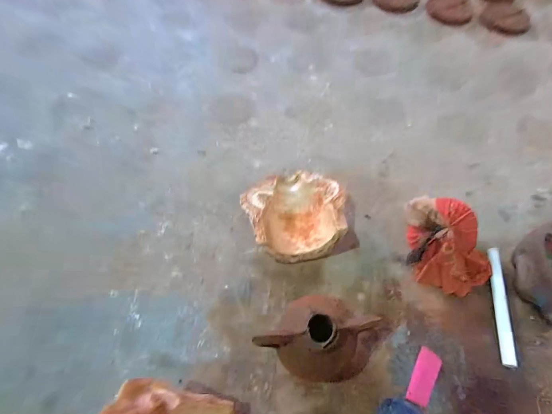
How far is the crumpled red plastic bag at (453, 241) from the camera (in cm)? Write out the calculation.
Endpoints: (448, 197), (448, 295)
Real span ≈ 23.3 cm
Span in the image = 295 − 197 = 98 px
Focal length ≈ 280 px
Depth = focal length × real span ÷ span in the image = 280 × 23.3 ÷ 98 = 66.6 cm
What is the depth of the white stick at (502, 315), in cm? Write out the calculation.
Endpoints: (493, 247), (510, 368)
Real span ≈ 27.5 cm
Span in the image = √((510 − 493)² + (368 − 247)²) = 122 px
Depth = focal length × real span ÷ span in the image = 280 × 27.5 ÷ 122 = 63.1 cm
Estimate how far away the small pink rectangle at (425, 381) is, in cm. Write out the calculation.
Endpoints: (432, 351), (414, 404)
Real span ≈ 11.5 cm
Span in the image = √((432 − 414)² + (404 − 351)²) = 56 px
Depth = focal length × real span ÷ span in the image = 280 × 11.5 ÷ 56 = 57.5 cm
